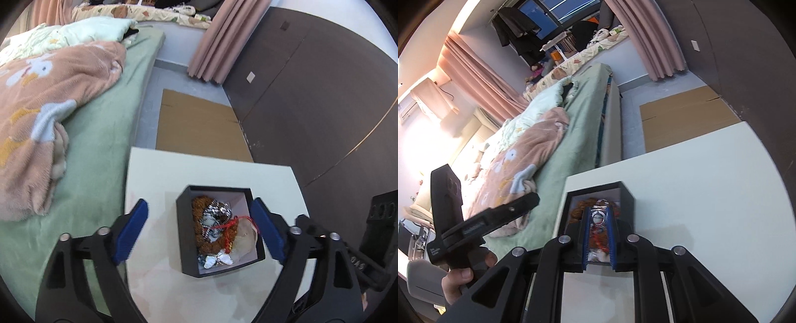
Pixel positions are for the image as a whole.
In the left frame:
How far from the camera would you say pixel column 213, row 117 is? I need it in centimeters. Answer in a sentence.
Measured from the camera, pixel column 213, row 117 is 121.3 centimeters away.
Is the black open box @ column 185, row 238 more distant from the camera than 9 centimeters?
yes
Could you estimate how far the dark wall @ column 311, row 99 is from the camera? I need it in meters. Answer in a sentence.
The dark wall @ column 311, row 99 is at a depth of 0.657 meters.
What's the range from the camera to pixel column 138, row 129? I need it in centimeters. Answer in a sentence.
From the lens, pixel column 138, row 129 is about 85.8 centimeters away.
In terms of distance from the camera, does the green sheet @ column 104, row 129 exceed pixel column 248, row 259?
yes
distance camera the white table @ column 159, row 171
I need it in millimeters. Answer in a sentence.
From where the picture was taken, the white table @ column 159, row 171 is about 251 millimeters away.
